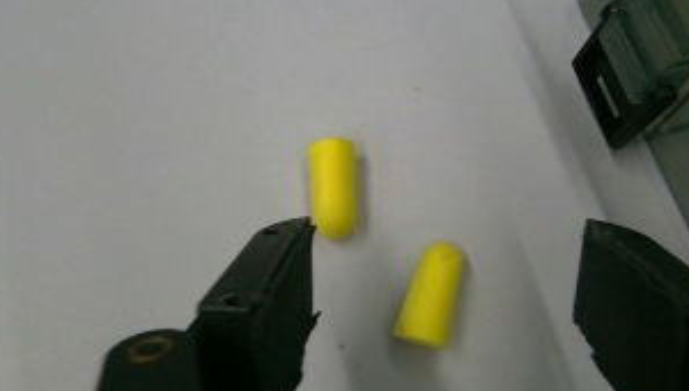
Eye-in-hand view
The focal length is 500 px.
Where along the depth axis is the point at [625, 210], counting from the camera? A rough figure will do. Its depth is about 121 millimetres.
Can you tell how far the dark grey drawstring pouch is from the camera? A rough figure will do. I'd need a view that shows the dark grey drawstring pouch, and this one doesn't.
